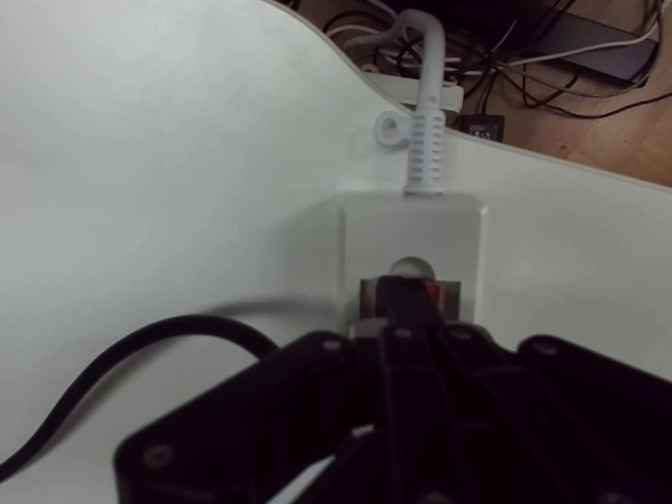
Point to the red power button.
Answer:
(434, 292)

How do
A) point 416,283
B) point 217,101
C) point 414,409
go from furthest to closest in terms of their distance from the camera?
1. point 217,101
2. point 416,283
3. point 414,409

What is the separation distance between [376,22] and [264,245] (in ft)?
2.52

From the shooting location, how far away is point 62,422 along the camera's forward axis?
21.4 centimetres

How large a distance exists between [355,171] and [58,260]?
13.2cm

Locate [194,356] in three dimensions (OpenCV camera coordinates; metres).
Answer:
(-0.062, 0.046, 0.222)

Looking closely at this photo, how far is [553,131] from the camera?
928 mm

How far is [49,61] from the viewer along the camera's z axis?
19.7 centimetres

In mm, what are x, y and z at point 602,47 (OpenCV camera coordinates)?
(436, -336, 868)

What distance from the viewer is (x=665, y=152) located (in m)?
0.94

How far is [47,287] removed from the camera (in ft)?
0.71

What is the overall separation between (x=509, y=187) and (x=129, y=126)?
0.15 meters

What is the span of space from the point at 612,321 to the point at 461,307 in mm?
87

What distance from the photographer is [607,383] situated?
11.0 centimetres

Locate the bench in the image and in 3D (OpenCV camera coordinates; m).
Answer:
(105, 160), at (-0.094, -0.037, 0.205)

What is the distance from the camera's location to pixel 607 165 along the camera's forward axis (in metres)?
0.94

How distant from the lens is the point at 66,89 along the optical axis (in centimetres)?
19.9

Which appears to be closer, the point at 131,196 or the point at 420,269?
the point at 420,269

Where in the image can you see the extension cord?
(381,234)

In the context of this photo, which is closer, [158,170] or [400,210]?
[400,210]
